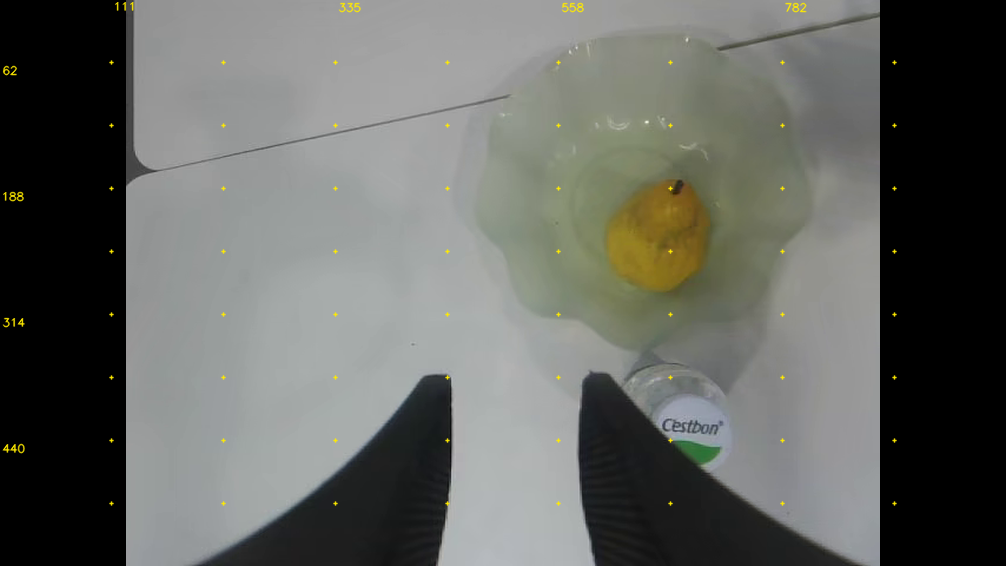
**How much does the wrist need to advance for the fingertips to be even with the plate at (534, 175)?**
33.5 cm

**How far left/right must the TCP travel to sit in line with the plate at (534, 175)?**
right 1.9 cm

